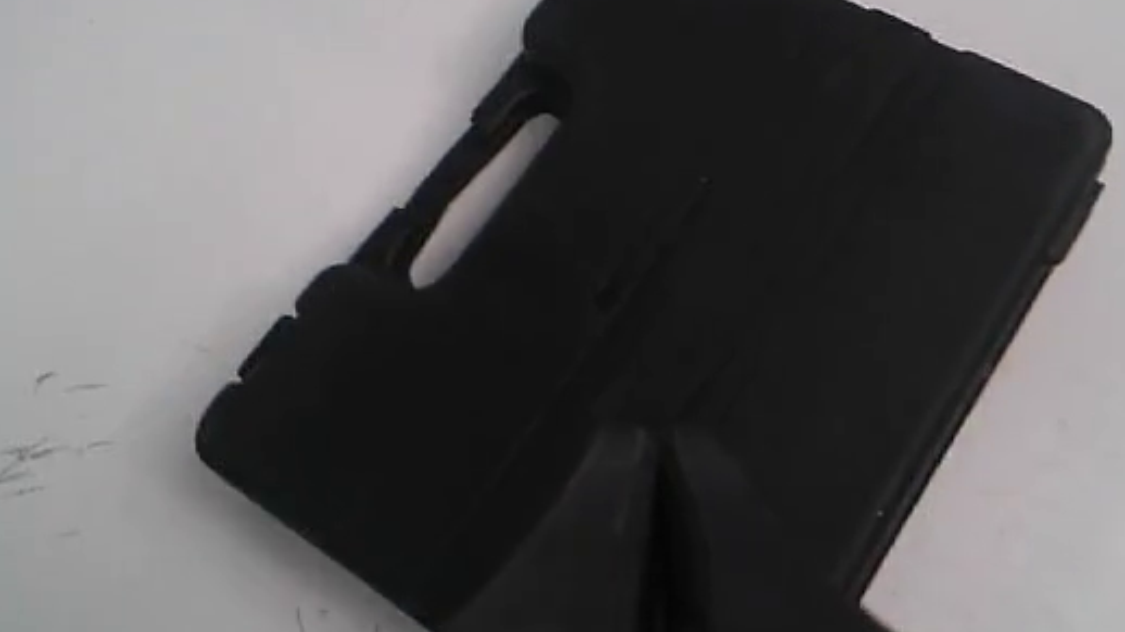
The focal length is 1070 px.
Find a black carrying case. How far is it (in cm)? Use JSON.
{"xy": [795, 213], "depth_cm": 36.8}
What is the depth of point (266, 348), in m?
0.375
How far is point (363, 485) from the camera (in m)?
0.350
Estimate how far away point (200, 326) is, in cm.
43.2
